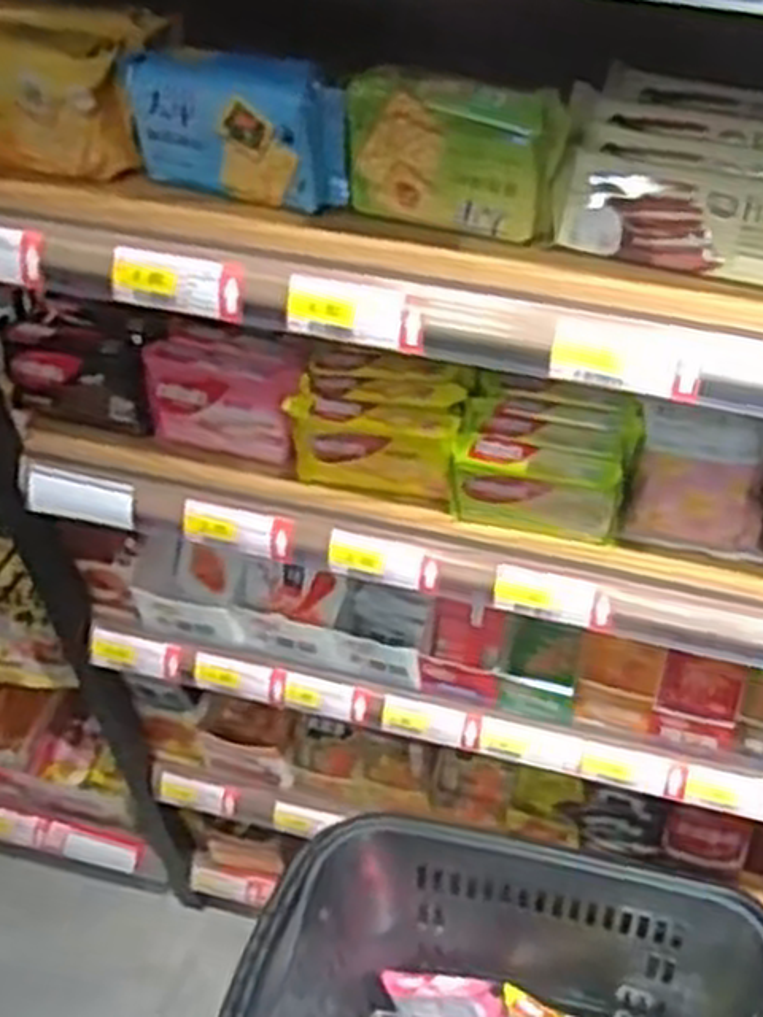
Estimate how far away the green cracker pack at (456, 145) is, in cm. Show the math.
Edges: (347, 121), (564, 151)
True size: about 14.0 cm
Size in pixels = sqrt((564 - 347)^2 + (151 - 121)^2) = 219 px
Focal length: about 1210 px
Distance from the camera = focal length * true size / size in pixels = 1210 * 14.0 / 219 = 77.4 cm
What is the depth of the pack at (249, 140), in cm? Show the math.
Edges: (131, 116), (345, 142)
True size: about 14.2 cm
Size in pixels = sqrt((345 - 131)^2 + (142 - 116)^2) = 216 px
Distance from the camera = focal length * true size / size in pixels = 1210 * 14.2 / 216 = 79.5 cm
